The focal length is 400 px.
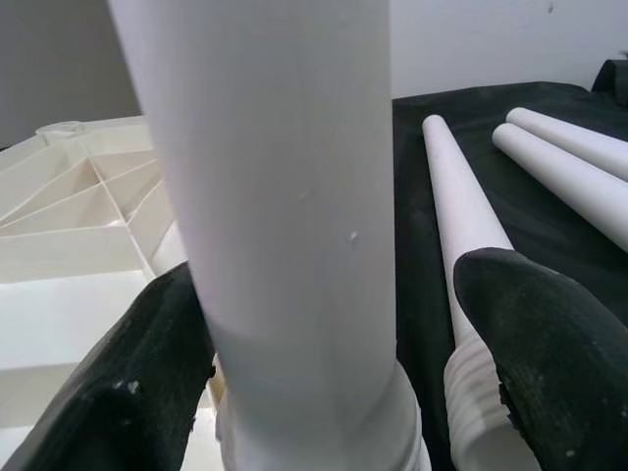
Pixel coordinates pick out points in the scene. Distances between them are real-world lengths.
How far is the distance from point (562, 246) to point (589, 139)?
139 millimetres

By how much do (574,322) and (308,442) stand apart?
5.2 centimetres

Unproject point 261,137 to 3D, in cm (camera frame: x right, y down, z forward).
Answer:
(-0.7, -1.2, 5.2)

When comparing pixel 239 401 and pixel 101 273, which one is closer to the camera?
pixel 239 401

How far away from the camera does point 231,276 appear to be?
0.207ft

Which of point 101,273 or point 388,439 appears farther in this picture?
point 101,273

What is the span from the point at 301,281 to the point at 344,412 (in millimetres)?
31

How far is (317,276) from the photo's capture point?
0.203 ft

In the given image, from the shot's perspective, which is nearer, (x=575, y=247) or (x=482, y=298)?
(x=482, y=298)

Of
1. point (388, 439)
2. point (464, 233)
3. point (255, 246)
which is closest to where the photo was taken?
point (255, 246)

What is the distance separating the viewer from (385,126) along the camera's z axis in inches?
2.44

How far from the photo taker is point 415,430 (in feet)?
0.287

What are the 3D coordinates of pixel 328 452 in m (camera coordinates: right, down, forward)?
(0.003, 0.044, 0.076)

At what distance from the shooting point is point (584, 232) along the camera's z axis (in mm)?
240

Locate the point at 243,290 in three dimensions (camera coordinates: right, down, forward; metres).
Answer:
(-0.011, 0.010, 0.063)

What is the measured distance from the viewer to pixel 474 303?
0.090 meters

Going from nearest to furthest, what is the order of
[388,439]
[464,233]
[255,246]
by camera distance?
[255,246] < [388,439] < [464,233]

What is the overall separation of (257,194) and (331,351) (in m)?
0.031

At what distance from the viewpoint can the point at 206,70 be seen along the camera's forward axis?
5.1cm

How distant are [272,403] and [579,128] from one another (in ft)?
1.229

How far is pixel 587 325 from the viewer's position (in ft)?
0.196

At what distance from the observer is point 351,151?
0.058 m
